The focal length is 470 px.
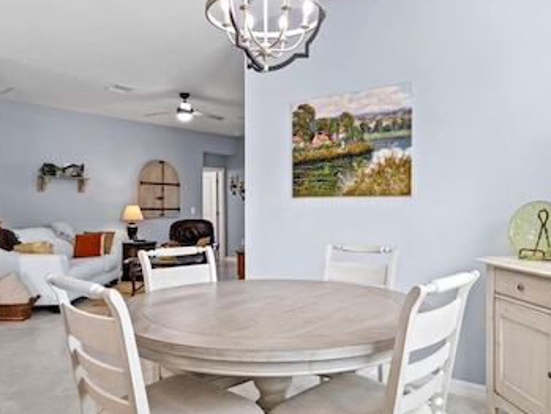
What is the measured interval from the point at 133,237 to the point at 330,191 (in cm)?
494

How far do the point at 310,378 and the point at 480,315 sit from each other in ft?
3.56

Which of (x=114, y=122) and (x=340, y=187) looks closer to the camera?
(x=340, y=187)

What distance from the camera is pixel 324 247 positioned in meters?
3.42

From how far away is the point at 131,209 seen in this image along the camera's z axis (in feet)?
25.4

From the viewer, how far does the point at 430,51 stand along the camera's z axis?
9.58 feet

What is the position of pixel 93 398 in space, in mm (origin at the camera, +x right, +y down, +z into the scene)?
(-554, 586, 1446)

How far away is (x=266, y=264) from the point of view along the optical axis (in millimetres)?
3741

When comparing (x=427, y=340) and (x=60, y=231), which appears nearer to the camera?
(x=427, y=340)

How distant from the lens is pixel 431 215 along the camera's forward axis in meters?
2.92

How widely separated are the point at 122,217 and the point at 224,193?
2.87m

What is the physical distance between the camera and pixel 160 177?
8502mm

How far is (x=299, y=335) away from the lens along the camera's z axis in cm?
145

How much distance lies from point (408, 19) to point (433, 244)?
1.42m

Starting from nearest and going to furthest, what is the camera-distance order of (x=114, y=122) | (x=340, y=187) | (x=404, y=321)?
(x=404, y=321) → (x=340, y=187) → (x=114, y=122)

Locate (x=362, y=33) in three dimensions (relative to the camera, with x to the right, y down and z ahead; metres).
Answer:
(0.59, -1.17, 3.24)

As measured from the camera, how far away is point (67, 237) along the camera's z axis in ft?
22.4

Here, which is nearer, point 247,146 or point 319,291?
point 319,291

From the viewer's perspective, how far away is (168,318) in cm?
166

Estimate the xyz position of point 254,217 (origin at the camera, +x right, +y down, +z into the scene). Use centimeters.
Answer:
(-16, 9, 382)

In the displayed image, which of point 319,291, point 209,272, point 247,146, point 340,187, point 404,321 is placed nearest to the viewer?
point 404,321

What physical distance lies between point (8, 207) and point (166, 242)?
2.56m

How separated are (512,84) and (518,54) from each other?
0.16m
